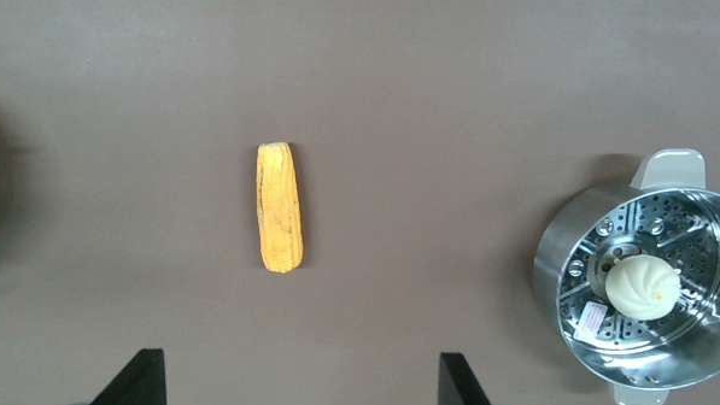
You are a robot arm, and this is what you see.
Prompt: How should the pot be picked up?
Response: By its side handles, kept level.

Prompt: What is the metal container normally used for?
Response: Steaming or cooking food.

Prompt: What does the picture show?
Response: A yellow corn cob lies on a plain grey-brown surface, with a metal steamer pot holding a white bun at the right and two dark gripper fingers at the bottom edge.

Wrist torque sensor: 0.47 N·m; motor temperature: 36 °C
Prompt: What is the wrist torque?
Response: The wrist torque is 0.47 N·m.

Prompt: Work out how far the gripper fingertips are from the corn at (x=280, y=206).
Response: Roughly 0.381 metres.

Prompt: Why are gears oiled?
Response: Oil reduces friction and wear between the teeth as they turn.

